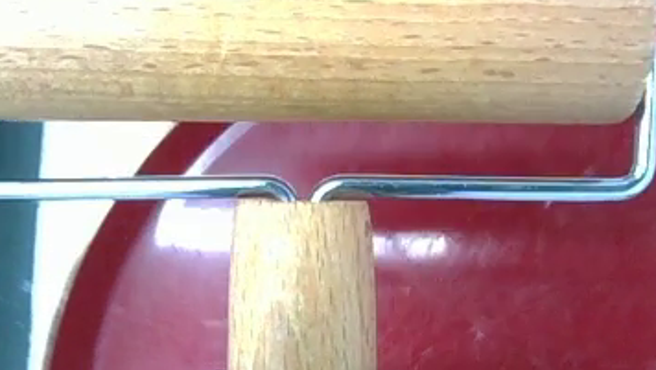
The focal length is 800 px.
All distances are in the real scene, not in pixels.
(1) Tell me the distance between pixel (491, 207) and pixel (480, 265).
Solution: 21 millimeters
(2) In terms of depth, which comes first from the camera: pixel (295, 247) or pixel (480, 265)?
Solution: pixel (295, 247)
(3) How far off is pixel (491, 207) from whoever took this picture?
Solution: 282 millimeters
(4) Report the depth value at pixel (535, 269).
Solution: 277 millimeters
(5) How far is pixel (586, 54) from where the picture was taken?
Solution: 120 millimeters
